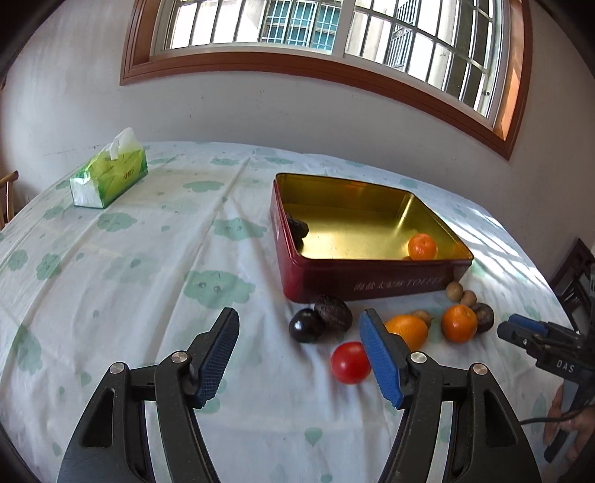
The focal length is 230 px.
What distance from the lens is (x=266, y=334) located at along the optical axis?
0.553ft

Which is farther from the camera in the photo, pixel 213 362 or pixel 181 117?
pixel 181 117

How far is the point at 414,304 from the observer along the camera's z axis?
0.718ft

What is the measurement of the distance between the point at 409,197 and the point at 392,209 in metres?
0.037

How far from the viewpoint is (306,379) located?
0.145 metres

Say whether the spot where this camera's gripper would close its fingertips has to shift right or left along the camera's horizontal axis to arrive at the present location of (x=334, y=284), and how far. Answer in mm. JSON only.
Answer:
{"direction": "right", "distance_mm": 30}

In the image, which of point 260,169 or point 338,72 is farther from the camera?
point 338,72

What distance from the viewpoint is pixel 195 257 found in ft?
0.713

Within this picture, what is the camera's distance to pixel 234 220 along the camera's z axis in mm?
277

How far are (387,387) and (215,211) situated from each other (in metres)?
0.280

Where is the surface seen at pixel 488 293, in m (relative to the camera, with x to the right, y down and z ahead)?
(0.287, 0.063, 0.254)

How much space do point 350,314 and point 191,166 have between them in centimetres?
40.3

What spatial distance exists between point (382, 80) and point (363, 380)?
2.391 ft

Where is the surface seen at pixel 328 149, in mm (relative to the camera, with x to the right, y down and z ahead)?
(92, -321, 663)

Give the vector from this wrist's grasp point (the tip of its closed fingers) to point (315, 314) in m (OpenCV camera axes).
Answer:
(0.012, 0.012, 0.036)

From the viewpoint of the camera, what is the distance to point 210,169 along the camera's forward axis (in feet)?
1.289

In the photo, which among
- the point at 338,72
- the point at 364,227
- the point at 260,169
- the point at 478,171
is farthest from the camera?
the point at 478,171

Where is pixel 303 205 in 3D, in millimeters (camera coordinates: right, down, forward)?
(6, -69, 334)

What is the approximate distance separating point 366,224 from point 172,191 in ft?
1.005

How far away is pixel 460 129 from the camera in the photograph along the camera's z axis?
55.7 centimetres

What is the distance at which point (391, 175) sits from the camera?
55.4cm

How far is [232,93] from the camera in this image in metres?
0.551

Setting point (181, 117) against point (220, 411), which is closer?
point (220, 411)

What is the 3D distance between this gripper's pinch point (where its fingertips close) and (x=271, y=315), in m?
0.060

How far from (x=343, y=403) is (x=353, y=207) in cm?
29.0

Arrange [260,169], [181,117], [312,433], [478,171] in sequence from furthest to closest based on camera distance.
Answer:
1. [478,171]
2. [181,117]
3. [260,169]
4. [312,433]

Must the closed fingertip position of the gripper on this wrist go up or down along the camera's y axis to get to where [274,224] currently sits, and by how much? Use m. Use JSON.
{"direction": "up", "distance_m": 0.066}
